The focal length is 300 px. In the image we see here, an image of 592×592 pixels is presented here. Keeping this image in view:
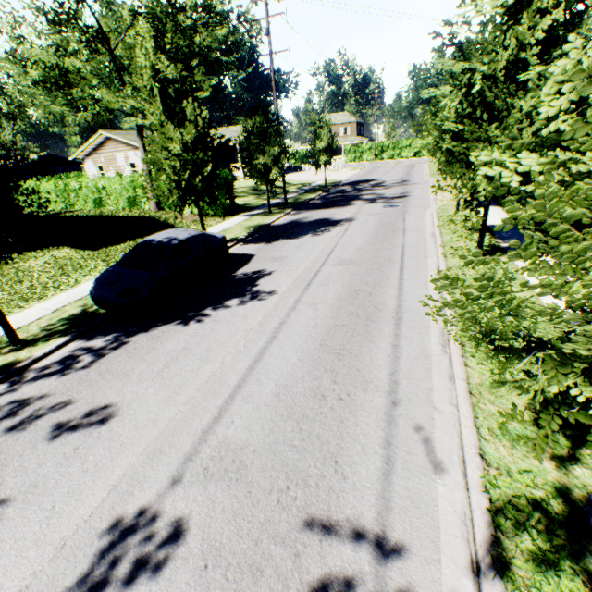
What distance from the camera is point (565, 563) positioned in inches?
111

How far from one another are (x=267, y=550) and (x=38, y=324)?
8840 millimetres

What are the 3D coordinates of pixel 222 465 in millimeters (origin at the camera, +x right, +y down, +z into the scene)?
(-1031, 2379, 4148)

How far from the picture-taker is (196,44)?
43.2ft

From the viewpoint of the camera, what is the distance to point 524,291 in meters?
7.51

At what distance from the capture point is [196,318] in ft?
26.3

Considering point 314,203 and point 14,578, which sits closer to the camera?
point 14,578

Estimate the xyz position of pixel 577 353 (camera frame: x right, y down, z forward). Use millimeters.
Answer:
(1944, 399, 2043)

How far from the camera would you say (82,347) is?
23.8 feet

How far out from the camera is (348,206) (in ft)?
65.7

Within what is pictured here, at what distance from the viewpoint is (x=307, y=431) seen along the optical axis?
14.9ft

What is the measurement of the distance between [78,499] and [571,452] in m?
6.42

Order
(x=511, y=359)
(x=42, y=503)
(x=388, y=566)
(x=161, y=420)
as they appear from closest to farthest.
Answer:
(x=511, y=359)
(x=388, y=566)
(x=42, y=503)
(x=161, y=420)

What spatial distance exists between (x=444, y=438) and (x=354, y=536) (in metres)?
1.86

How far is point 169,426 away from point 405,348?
463cm

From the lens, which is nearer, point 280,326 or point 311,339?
point 311,339

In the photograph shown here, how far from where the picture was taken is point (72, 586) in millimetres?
3086

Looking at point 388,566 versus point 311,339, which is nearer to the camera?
point 388,566

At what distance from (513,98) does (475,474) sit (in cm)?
812

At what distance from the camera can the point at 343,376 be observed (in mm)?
5535

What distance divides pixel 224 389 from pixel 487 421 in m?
4.28

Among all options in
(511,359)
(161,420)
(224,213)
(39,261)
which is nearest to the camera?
(511,359)

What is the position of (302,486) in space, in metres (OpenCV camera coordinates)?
(0.08, 2.45, 3.81)
